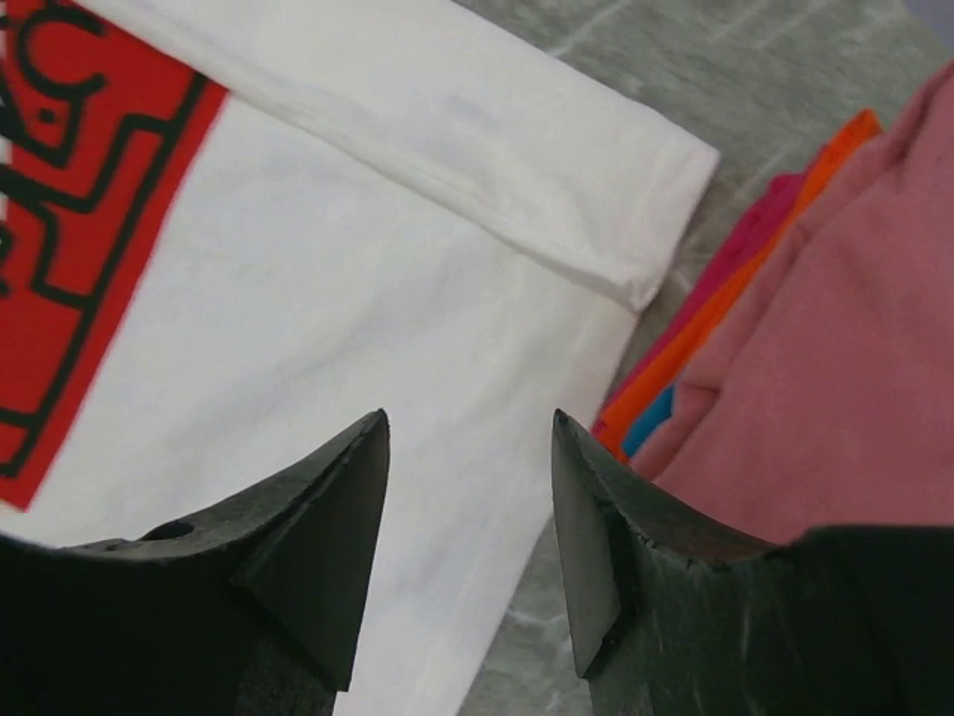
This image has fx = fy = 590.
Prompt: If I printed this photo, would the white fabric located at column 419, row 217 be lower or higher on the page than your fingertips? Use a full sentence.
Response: In the photo, the white fabric located at column 419, row 217 appears higher than the fingertips.

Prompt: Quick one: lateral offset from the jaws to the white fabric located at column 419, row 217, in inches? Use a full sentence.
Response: Measured sideways from the fingers, the position of the white fabric located at column 419, row 217 is 1.1in to the left.

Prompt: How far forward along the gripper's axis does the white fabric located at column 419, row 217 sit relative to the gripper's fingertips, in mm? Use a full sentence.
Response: Along where the gripper points, the separation between its tips and the white fabric located at column 419, row 217 is 144mm.

